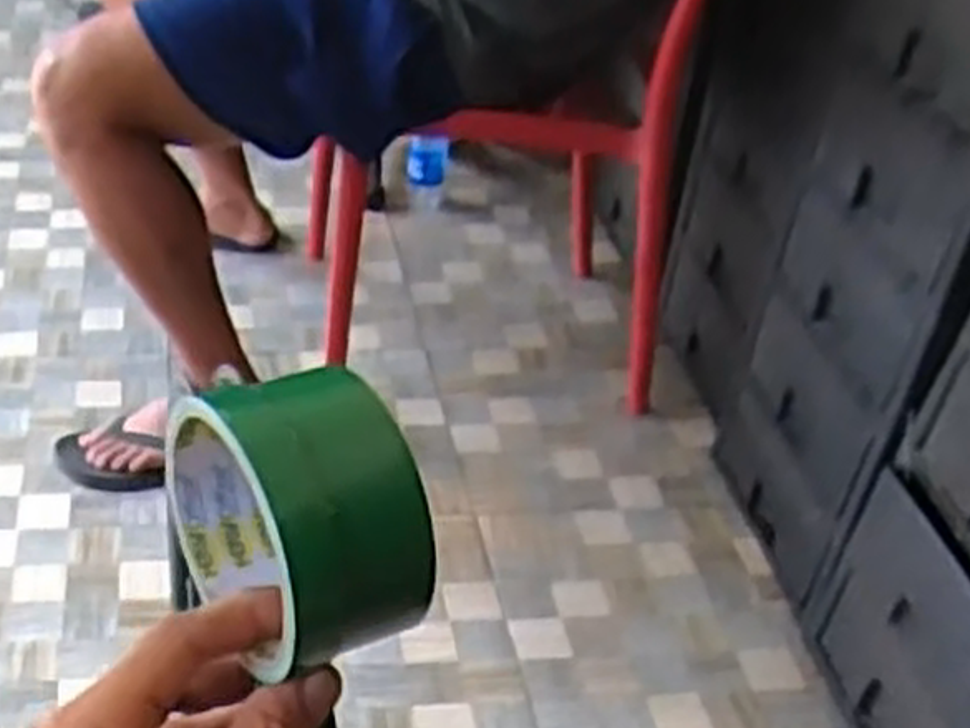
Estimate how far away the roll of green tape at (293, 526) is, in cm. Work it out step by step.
Opposite edges: (223, 384), (329, 662)
True size ≈ 9.0 cm
Apparent size = √((329 − 223)² + (662 − 384)²) = 298 px
Focal length ≈ 1310 px
Distance = focal length × true size ÷ apparent size = 1310 × 9.0 ÷ 298 = 39.6 cm
